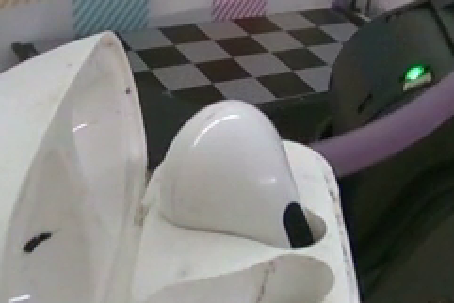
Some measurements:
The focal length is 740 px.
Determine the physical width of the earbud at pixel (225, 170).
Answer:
About 1.3 centimetres.
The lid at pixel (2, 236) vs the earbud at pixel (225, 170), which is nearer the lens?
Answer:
The lid.
